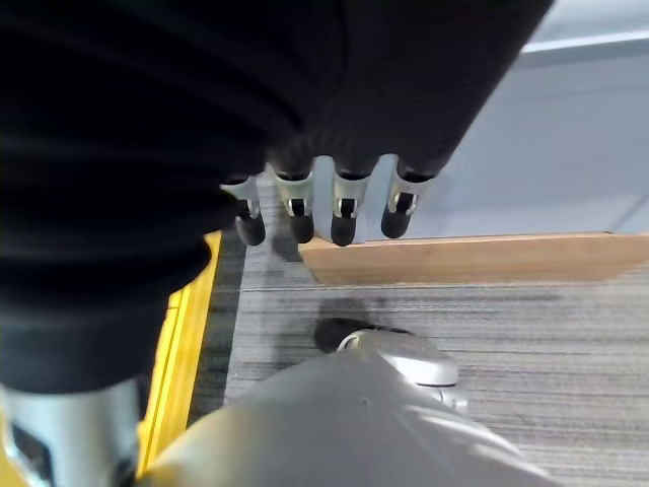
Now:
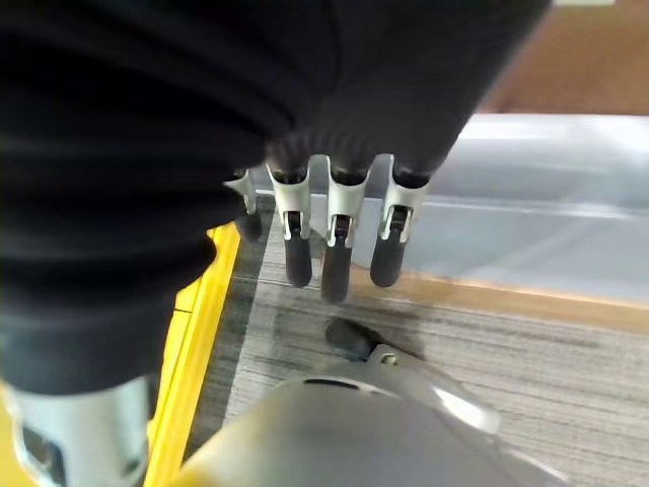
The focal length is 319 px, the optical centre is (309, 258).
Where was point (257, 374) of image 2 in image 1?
[248, 381]
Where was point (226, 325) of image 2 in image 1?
[212, 337]
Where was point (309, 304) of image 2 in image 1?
[293, 304]
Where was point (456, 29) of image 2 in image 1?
on the gripper
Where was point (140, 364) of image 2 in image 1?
on the gripper
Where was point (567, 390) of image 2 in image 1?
[540, 341]
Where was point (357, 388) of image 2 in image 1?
moved
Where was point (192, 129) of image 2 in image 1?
on the gripper
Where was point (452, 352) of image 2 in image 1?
[432, 325]
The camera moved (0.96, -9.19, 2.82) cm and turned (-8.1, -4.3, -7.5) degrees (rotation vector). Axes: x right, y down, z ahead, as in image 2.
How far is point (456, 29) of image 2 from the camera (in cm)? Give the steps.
Same point in image 1: it moves with the camera, so can't triangulate
Depth by eye ≈ 6.0 cm
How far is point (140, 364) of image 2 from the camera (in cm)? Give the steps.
Same point in image 1: it moves with the camera, so can't triangulate
Depth by eye ≈ 6.7 cm
